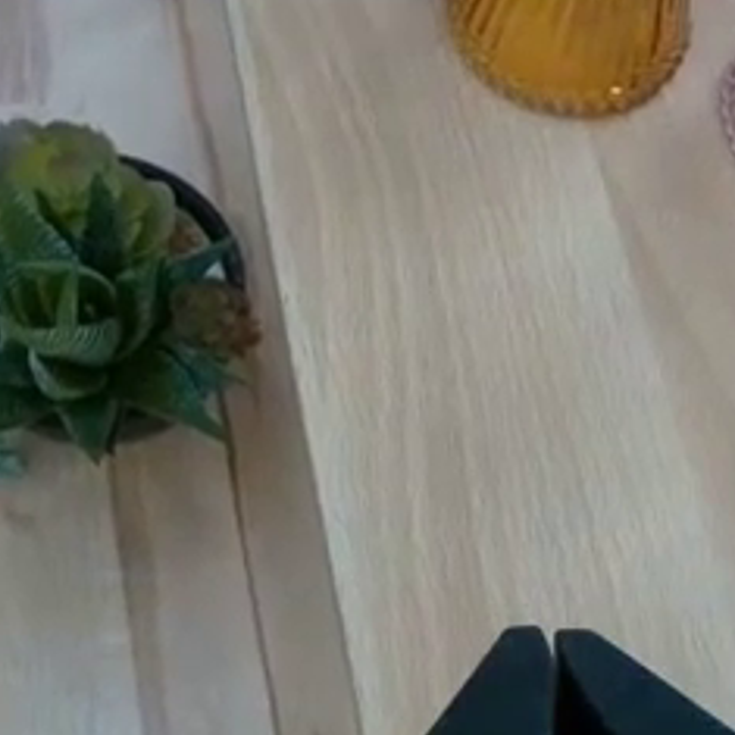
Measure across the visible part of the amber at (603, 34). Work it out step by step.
Actual size ≈ 6.2 cm
Endpoints: (451, 34), (686, 34)
Apparent size = 686 − 451 = 235 px
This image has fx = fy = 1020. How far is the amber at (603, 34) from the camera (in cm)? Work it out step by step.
Depth = focal length × actual size / apparent size = 1020 × 6.2 / 235 = 26.9 cm
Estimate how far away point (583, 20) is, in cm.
25.6
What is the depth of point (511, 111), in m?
0.270
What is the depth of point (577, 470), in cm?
24.2
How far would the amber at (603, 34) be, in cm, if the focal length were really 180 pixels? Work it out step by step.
Depth = focal length × actual size / apparent size = 180 × 6.2 / 235 = 4.7 cm
